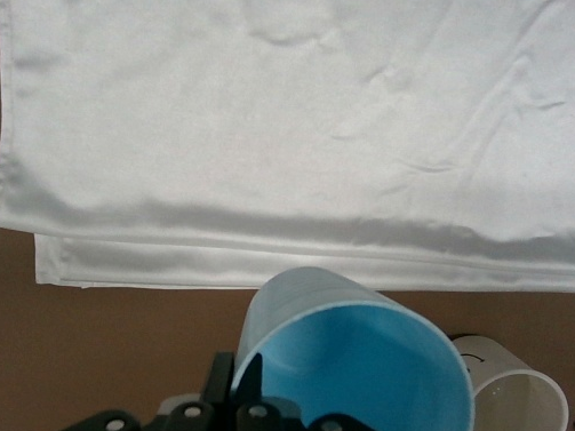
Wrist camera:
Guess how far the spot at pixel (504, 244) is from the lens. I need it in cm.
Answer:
Roughly 44.2 centimeters.
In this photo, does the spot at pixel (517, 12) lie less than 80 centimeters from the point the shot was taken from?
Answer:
yep
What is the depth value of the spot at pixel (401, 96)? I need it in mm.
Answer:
Maybe 420 millimeters.
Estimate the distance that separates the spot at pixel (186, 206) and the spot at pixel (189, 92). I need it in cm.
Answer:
Best guess: 10.5 centimeters.
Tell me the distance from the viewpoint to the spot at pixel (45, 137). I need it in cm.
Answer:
Roughly 39.9 centimeters from the viewpoint.
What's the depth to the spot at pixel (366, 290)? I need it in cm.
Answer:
Depth: 15.3 centimeters.
